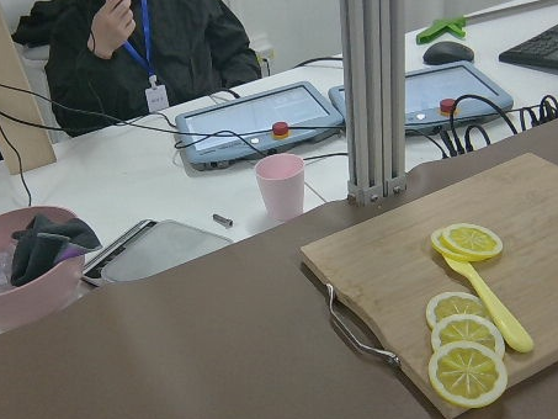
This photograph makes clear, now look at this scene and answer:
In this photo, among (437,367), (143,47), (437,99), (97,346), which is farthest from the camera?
(143,47)

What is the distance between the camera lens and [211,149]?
1.043m

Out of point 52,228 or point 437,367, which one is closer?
point 437,367

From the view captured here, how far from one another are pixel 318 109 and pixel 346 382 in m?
0.708

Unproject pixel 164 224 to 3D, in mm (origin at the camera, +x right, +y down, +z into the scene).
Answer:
(-170, 23, 843)

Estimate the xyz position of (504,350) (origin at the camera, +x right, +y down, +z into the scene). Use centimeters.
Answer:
(18.5, 11.6, 48.4)

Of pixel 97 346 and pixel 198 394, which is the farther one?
pixel 97 346

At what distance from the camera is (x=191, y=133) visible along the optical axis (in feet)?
3.635

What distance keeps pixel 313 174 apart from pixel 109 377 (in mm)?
544

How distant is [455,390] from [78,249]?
1.540ft

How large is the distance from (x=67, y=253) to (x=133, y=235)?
0.159 metres

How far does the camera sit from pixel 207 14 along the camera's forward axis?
151.7 centimetres

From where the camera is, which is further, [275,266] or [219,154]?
[219,154]

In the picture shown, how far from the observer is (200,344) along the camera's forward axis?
0.553 m

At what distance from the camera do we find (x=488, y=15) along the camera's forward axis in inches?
59.28

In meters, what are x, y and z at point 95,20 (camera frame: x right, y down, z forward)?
(-0.414, -0.428, 1.267)

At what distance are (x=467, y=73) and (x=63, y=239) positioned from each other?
0.851 meters

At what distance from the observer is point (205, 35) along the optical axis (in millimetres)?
1537

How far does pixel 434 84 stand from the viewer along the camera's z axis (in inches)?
44.97

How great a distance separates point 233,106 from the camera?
118.2cm

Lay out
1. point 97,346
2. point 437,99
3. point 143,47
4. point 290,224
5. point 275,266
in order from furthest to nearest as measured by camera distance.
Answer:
point 143,47, point 437,99, point 290,224, point 275,266, point 97,346

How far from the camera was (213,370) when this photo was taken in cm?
52.4

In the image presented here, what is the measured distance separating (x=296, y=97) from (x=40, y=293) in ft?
2.220
